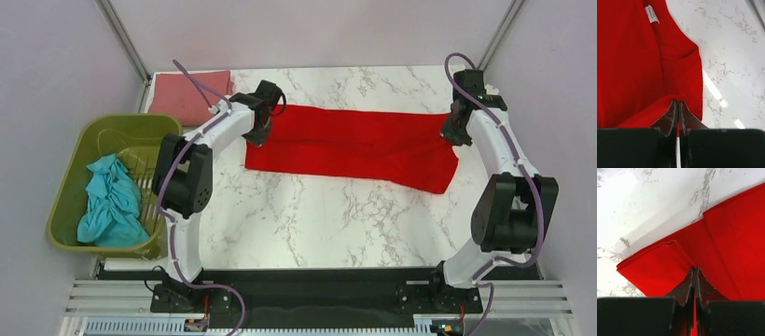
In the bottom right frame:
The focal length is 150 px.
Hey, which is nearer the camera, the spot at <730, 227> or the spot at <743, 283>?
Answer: the spot at <730, 227>
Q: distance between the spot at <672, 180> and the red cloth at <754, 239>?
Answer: 0.130 metres
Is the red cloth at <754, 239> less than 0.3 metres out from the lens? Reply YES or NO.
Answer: YES
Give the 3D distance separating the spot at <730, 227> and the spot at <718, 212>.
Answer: 0.026 metres
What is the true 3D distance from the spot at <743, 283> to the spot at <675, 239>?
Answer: 0.131 metres
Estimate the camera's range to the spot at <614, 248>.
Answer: 0.180 metres
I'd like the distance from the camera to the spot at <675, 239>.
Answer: 0.183 metres
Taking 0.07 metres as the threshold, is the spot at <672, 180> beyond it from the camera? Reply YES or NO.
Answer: YES
